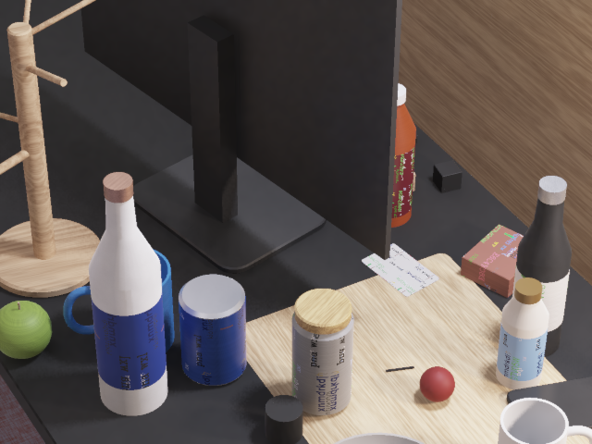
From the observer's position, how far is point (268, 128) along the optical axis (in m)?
2.060

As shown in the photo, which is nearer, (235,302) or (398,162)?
(235,302)

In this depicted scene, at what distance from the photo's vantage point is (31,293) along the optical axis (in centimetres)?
208.3

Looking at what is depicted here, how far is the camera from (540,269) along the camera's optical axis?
6.326 ft

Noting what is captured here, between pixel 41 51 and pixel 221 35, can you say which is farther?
pixel 41 51

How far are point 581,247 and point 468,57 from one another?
0.317 metres

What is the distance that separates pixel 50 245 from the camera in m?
2.114

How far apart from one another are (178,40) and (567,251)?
0.548 metres

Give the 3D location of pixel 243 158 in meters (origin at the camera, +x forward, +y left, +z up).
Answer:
(2.133, 0.064, 0.077)

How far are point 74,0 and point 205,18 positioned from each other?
60.5cm

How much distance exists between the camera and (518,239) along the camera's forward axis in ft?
6.994

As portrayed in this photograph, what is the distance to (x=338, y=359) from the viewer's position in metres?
1.883

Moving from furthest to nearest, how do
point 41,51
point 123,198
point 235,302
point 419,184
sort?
point 41,51, point 419,184, point 235,302, point 123,198

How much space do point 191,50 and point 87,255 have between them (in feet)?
0.935

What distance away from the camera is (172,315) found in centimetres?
201.0

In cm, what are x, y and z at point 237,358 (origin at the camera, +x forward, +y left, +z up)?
(195.9, 6.6, -15.3)

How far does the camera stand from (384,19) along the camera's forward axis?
1.803 metres
